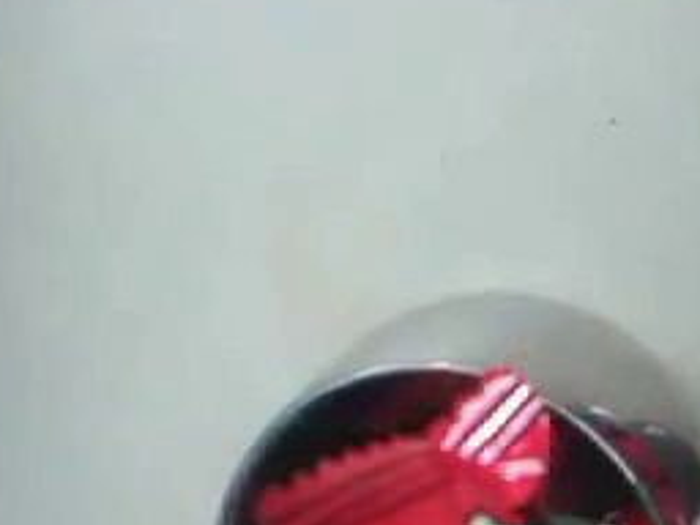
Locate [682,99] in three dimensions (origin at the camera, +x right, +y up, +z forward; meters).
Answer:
(0.061, 0.030, 0.244)

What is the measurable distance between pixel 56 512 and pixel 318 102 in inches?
4.06

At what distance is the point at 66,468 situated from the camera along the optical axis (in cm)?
28.6

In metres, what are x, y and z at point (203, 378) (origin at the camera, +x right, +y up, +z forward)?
(-0.030, -0.024, 0.276)

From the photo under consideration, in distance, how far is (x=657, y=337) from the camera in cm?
24.8

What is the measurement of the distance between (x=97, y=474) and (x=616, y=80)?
13.3 centimetres

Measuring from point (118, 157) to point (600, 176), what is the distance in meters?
0.098

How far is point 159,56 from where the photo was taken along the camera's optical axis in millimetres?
272

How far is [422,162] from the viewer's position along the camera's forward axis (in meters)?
0.259

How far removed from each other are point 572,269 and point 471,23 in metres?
0.050

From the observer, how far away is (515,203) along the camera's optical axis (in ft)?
0.834

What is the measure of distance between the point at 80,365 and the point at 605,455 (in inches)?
5.45

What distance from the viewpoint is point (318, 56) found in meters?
0.263

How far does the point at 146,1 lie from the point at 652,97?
102 mm

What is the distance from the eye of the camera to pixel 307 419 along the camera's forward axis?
188mm

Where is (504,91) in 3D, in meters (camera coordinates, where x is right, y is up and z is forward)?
(0.029, 0.032, 0.253)

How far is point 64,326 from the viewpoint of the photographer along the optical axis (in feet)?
0.930

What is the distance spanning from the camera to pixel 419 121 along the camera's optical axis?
0.258 metres
